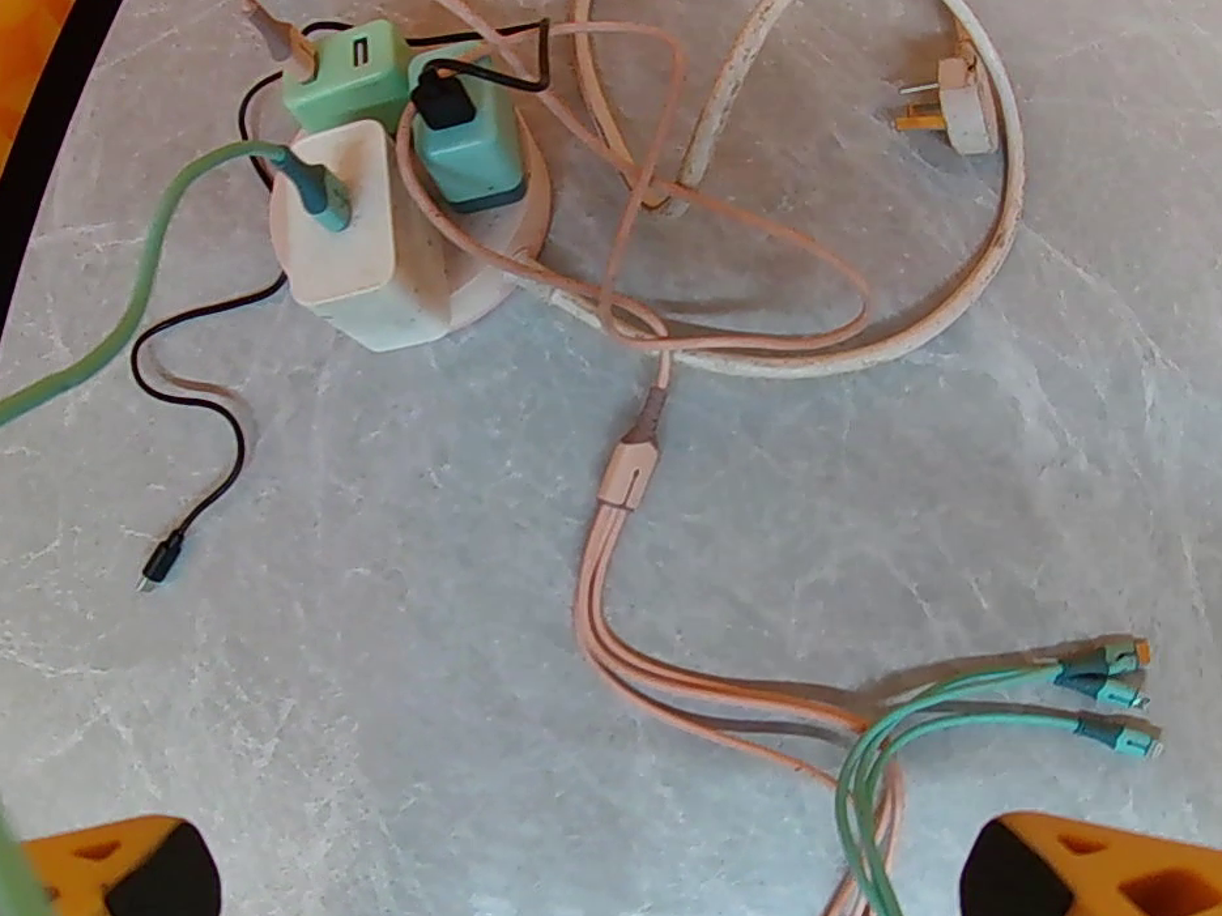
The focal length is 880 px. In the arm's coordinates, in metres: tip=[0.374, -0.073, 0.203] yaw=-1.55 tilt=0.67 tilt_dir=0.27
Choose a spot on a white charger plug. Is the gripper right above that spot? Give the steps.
White charger plug: pixel (375, 281)
Spot straight below the gripper: (635, 668)
Gap right in the image ≈ -0.062 m
Gap up in the image ≈ 0.108 m
Image right, in the arm's axes = (cos(yaw), sin(yaw)) = (cos(-1.55), sin(-1.55)) = (0.021, -1.000)
Image up, in the arm's axes = (-sin(yaw), cos(yaw)) = (1.000, 0.021)
Move = gap right × image right + gap up × image up = -0.062 × (0.021, -1.000) + 0.108 × (1.000, 0.021) = (0.107, 0.064) m
Target = tip + move = (0.374, -0.073) + (0.107, 0.064) = (0.481, -0.009) m
Distance to move = √(0.107² + 0.064²) = 0.125 m
Lined up (within 0.02 m)? 0.125 ≥ 0.02, so no
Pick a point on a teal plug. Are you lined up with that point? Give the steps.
Teal plug: pixel (468, 147)
Spot straight below the gripper: (635, 668)
Gap right in the image ≈ -0.040 m
Gap up in the image ≈ 0.152 m
Image right, in the arm's axes = (cos(yaw), sin(yaw)) = (cos(-1.55), sin(-1.55)) = (0.021, -1.000)
Image up, in the arm's axes = (-sin(yaw), cos(yaw)) = (1.000, 0.021)
Move = gap right × image right + gap up × image up = -0.040 × (0.021, -1.000) + 0.152 × (1.000, 0.021) = (0.151, 0.043) m
Target = tip + move = (0.374, -0.073) + (0.151, 0.043) = (0.525, -0.030) m
Distance to move = √(0.151² + 0.043²) = 0.157 m
Lined up (within 0.02 m)? 0.157 ≥ 0.02, so no
